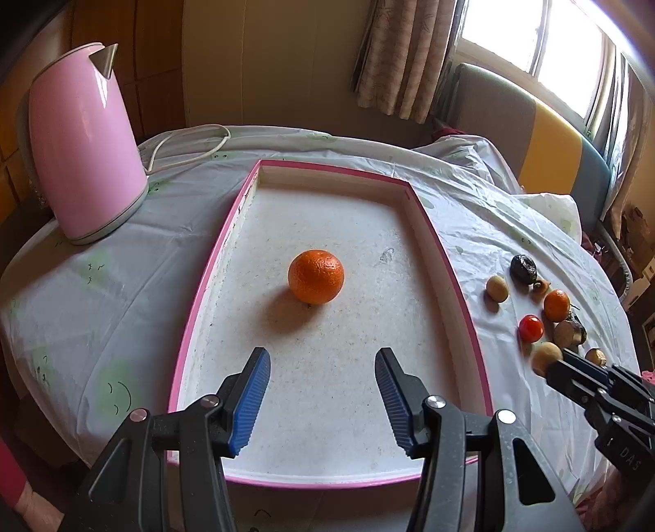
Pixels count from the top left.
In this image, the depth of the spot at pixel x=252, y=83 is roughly 98.7 cm.
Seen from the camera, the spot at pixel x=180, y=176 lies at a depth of 29.4 cm.
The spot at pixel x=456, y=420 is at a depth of 6.3 cm.
